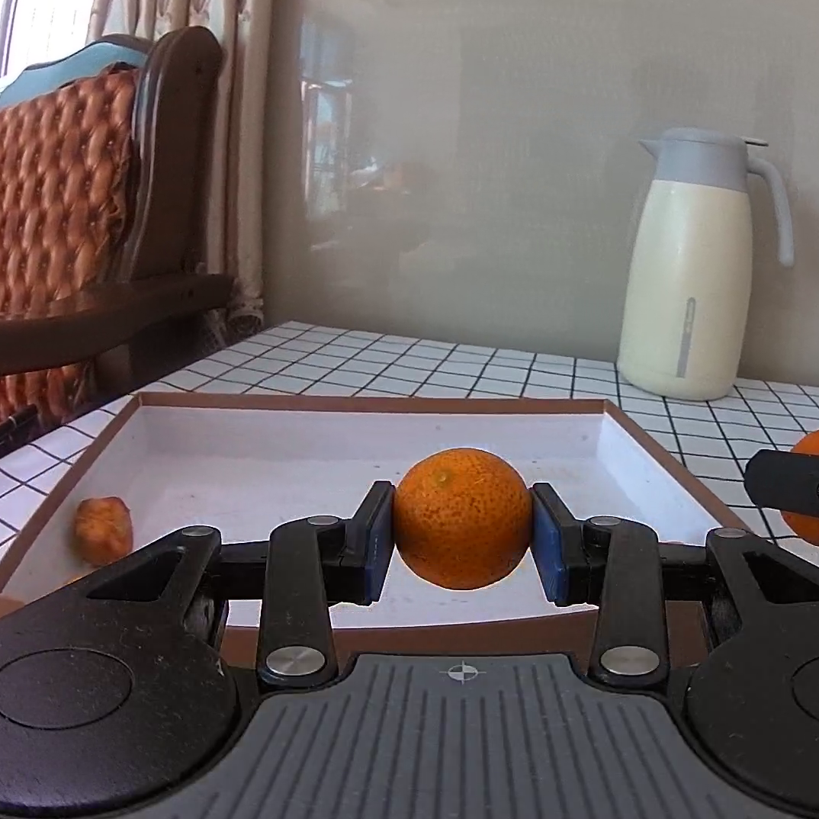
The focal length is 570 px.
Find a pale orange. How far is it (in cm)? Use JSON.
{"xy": [462, 517], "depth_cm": 12.7}
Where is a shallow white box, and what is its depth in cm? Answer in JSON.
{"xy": [647, 466], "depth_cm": 33.5}
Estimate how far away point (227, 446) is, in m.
0.357
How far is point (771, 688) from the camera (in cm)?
5.1
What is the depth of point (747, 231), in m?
0.517
